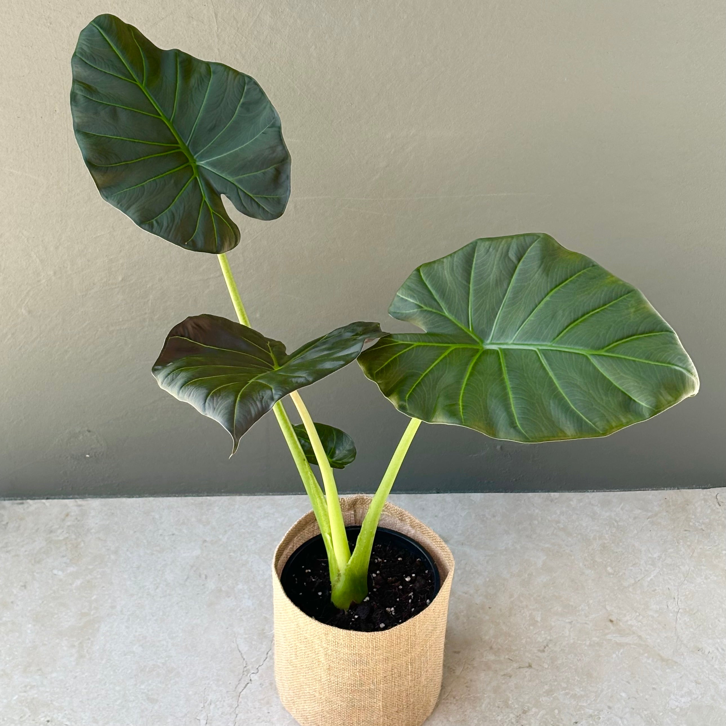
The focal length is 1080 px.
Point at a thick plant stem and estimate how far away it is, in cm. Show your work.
Position in the image: (289, 436)
Edges: (223, 253), (339, 570)
Apparent span = √((339 - 223)² + (570 - 253)²) = 338 px
Real span ≈ 33.6 cm
Distance from the camera = focal length × real span / apparent span = 1080 × 33.6 / 338 = 107.4 cm
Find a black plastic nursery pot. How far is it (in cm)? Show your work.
Position in the image: (386, 581)
Edges: (283, 584), (440, 578)
Apparent span = √((440 - 283)² + (584 - 578)²) = 157 px
Real span ≈ 16.5 cm
Distance from the camera = focal length × real span / apparent span = 1080 × 16.5 / 157 = 113.5 cm
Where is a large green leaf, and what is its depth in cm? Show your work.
Position in the image: (527, 345)
Edges: (370, 348), (692, 365)
Apparent span = √((692 - 370)² + (365 - 348)²) = 322 px
Real span ≈ 28.5 cm
Distance from the camera = focal length × real span / apparent span = 1080 × 28.5 / 322 = 95.6 cm
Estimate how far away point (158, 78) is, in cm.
100.7
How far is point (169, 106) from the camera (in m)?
1.02
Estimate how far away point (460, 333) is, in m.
1.00
